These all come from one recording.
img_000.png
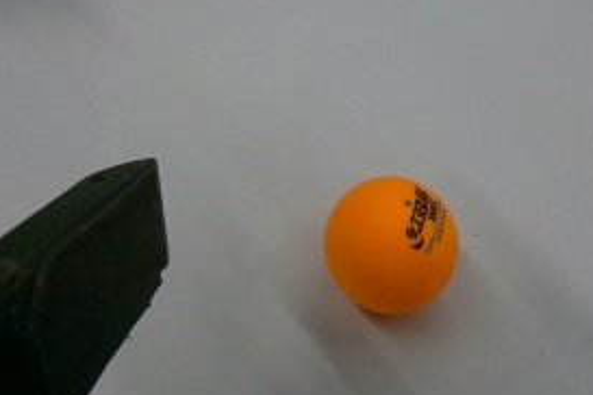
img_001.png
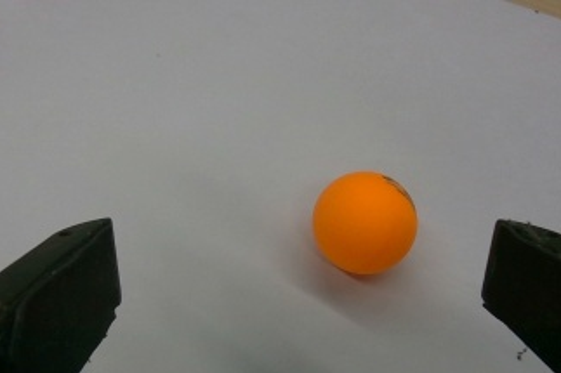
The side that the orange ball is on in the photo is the right.
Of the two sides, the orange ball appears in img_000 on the right.
